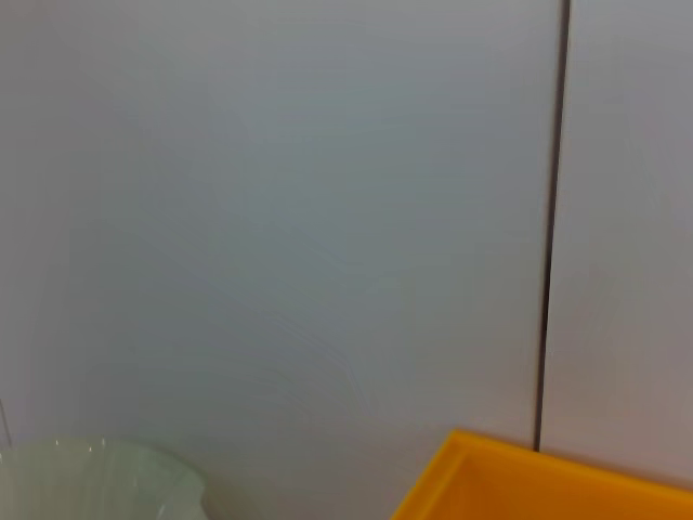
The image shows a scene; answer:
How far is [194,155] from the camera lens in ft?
1.153

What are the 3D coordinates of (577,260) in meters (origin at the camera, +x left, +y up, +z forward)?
(-0.095, 0.001, 0.280)

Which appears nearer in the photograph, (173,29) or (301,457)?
(173,29)

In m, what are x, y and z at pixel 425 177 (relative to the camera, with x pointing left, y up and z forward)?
(-0.032, 0.038, 0.296)

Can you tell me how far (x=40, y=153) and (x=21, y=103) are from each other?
3.1cm

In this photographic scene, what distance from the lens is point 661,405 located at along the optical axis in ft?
0.930

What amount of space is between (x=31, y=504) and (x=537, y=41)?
414mm

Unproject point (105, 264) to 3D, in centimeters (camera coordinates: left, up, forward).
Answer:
(15.4, -0.2, 41.0)

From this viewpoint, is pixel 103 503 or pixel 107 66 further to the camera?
pixel 103 503

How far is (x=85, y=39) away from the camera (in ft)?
1.185

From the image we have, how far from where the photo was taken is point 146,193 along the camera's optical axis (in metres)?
0.376

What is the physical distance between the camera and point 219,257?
1.200 feet

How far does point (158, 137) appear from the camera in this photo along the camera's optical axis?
0.359m

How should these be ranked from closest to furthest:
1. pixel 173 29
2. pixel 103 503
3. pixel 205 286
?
pixel 173 29
pixel 205 286
pixel 103 503

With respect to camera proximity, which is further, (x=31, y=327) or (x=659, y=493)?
(x=31, y=327)

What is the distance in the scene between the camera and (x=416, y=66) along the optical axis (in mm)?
283

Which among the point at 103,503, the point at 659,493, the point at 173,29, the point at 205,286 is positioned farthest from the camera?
the point at 103,503

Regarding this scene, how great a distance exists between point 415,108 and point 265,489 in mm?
252

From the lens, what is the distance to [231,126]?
335 millimetres

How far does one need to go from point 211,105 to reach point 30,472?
0.920 feet

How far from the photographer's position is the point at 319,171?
321mm

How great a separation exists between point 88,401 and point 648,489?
0.357 m

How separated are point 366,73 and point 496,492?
0.208 meters
